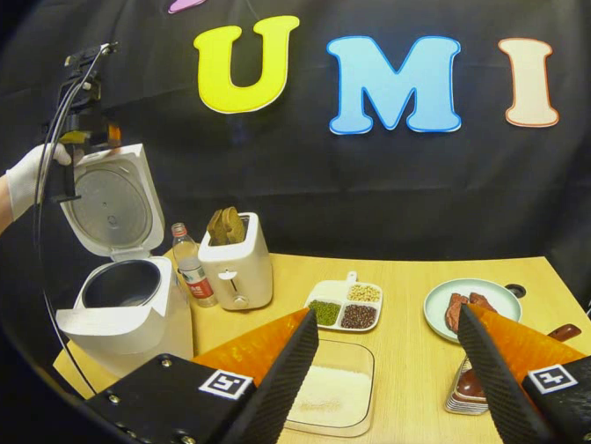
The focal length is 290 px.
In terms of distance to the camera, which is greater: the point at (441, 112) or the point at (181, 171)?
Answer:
The point at (181, 171).
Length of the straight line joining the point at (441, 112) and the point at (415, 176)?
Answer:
About 207 mm.
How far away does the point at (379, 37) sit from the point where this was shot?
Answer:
About 562 mm.
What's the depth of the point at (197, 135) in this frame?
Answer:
About 818 mm.
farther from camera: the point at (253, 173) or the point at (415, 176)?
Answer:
The point at (253, 173).
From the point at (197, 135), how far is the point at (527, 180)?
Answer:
About 983 mm.
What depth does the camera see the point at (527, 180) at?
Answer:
About 567 mm.
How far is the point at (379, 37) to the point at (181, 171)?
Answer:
About 739 mm.
